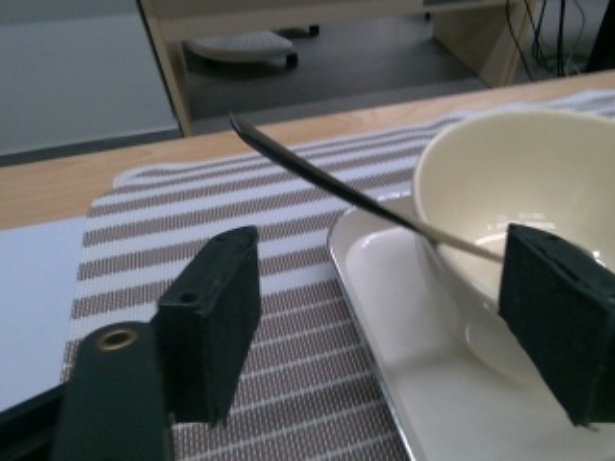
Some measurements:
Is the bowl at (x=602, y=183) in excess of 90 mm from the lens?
yes

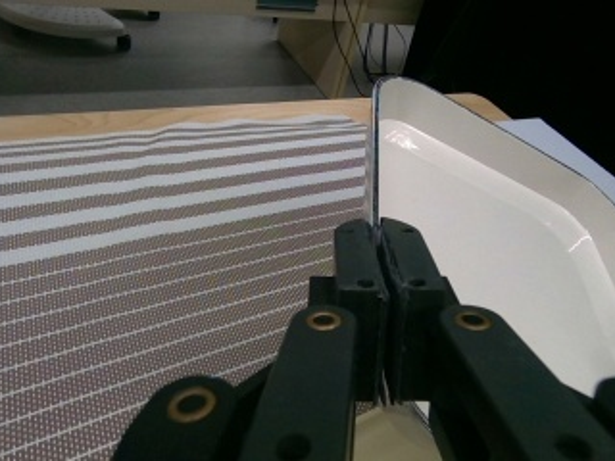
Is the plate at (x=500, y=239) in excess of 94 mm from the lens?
yes

